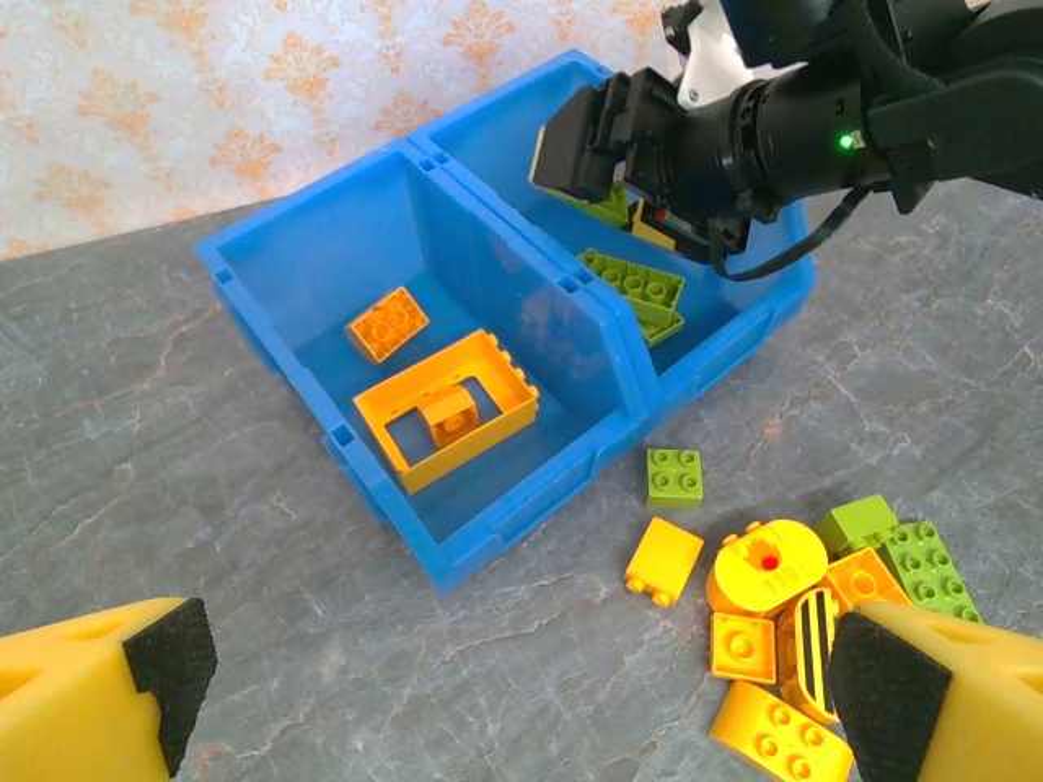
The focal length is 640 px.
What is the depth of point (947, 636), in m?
0.08
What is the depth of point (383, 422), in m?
0.42
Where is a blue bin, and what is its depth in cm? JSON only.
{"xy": [440, 215], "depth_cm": 42.1}
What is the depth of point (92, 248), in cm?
54.6
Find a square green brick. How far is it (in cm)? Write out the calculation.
Position in the image: (864, 522)
Edge pixels: (849, 504), (863, 546)
Size in the image = sqrt((863 - 849)^2 + (546 - 504)^2) = 44 px
Actual size ≈ 2.3 cm
Distance from the camera = focal length * actual size / size in the image = 640 * 2.3 / 44 = 33.5 cm
